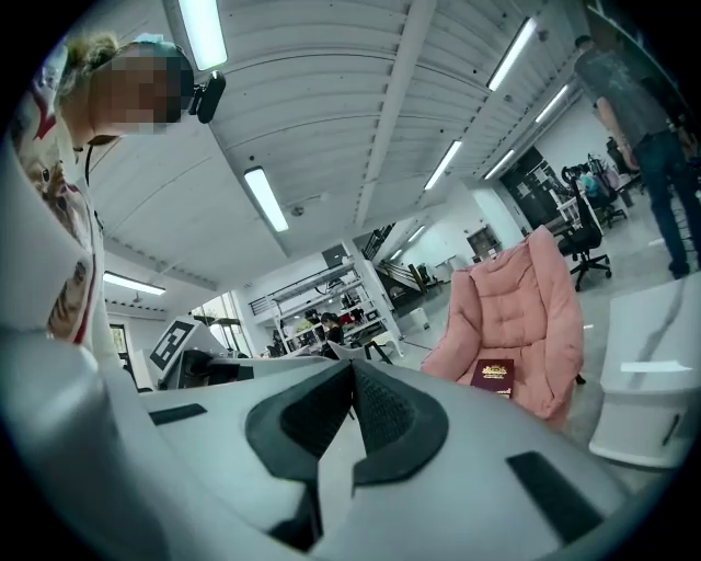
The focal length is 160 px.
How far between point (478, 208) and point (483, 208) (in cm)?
15.2

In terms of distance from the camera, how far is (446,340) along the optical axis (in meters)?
0.73

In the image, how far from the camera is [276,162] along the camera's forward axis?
5.522 ft

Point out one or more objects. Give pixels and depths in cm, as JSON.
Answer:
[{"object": "book", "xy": [494, 377], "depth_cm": 45.7}]

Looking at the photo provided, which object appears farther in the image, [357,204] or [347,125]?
[357,204]

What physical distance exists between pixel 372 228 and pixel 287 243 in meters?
2.11

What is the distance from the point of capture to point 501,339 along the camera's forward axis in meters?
0.64

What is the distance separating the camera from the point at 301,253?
3.79 metres

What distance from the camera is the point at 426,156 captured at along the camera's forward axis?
2.63 meters

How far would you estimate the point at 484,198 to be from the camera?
12.141 ft

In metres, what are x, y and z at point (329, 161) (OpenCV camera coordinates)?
(-0.333, -1.669, 2.036)

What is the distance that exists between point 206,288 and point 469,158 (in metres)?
6.81

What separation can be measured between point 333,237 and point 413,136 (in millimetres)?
2661

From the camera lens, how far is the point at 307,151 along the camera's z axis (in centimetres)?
174.1

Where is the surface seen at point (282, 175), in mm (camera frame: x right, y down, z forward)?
(-943, -1392, 1905)

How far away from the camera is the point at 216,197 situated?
162.1 centimetres

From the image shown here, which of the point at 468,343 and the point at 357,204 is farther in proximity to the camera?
the point at 357,204
